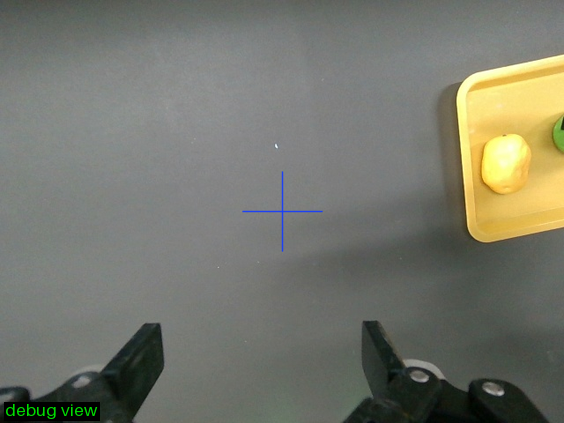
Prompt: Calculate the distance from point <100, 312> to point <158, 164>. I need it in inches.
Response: Around 10.8 inches.

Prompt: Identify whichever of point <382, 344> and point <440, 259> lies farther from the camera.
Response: Point <440, 259> is the farther one.

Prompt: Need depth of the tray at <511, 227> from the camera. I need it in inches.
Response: The tray at <511, 227> sits about 22.0 inches away.

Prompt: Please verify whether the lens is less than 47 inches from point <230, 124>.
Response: yes

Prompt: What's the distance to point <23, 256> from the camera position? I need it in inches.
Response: I'd estimate 21.8 inches.

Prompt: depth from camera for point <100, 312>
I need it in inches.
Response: 22.8 inches, roughly.

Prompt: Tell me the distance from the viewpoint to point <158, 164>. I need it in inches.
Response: That's 21.0 inches.

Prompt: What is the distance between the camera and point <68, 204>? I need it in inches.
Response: Approximately 21.2 inches.

